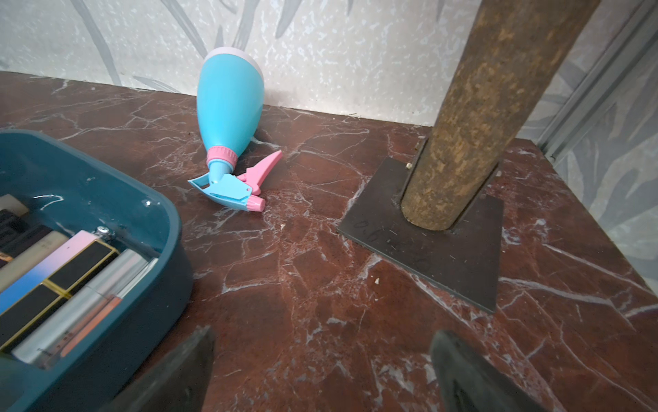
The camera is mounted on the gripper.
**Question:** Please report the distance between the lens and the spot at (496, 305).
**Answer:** The spot at (496, 305) sits about 19.3 cm away.

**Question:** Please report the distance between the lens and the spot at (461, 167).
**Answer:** The spot at (461, 167) sits about 17.8 cm away.

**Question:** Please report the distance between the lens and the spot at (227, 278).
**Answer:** The spot at (227, 278) sits about 19.6 cm away.

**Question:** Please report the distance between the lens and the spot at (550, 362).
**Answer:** The spot at (550, 362) sits about 16.7 cm away.

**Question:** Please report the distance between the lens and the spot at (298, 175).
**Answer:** The spot at (298, 175) sits about 28.8 cm away.

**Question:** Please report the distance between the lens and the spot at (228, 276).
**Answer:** The spot at (228, 276) sits about 19.8 cm away.

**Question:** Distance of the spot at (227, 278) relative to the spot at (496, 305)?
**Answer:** That's roughly 22.7 cm.

